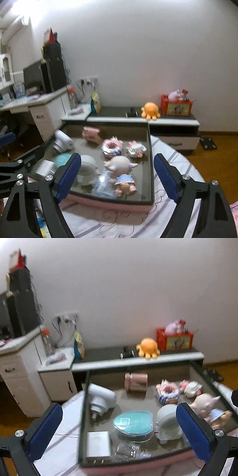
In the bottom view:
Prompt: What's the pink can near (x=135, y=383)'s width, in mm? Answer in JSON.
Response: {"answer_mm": 52}

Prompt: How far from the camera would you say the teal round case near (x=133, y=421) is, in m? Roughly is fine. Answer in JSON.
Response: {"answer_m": 0.22}

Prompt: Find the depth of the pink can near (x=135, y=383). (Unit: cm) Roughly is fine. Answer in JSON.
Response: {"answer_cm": 31}

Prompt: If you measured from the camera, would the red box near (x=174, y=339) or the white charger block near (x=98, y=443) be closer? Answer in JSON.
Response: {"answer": "white charger block"}

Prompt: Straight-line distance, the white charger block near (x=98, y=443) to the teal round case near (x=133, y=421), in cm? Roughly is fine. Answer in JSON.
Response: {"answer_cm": 7}

